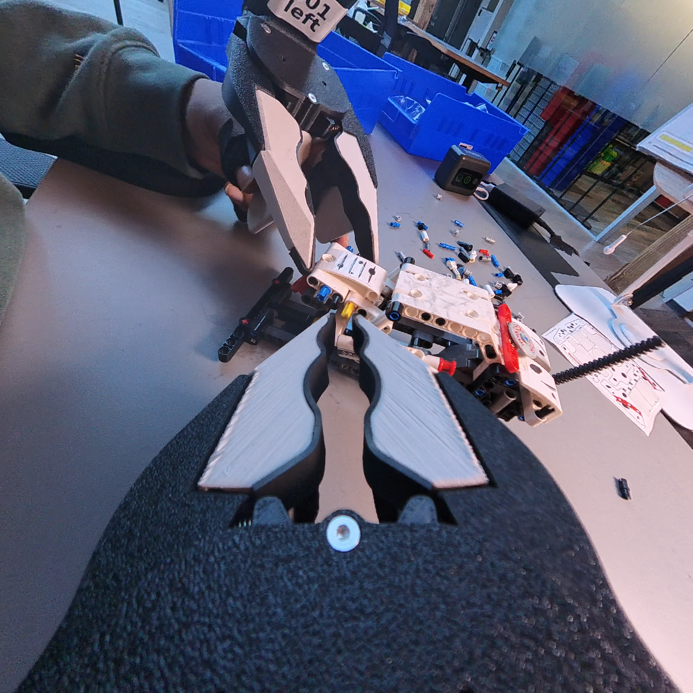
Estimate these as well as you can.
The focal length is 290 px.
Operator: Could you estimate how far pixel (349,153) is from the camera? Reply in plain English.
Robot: Pixel (349,153) sits about 194 mm away.
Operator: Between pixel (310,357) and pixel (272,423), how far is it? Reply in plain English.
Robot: approx 31 mm
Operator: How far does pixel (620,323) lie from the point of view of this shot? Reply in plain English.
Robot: 412 mm or so.
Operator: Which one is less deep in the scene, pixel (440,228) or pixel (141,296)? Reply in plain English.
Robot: Closer: pixel (141,296)
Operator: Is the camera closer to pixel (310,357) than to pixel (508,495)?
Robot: no
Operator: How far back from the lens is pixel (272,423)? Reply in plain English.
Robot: 78 mm, roughly.
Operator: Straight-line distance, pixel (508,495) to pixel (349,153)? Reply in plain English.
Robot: It comes to 210 mm.
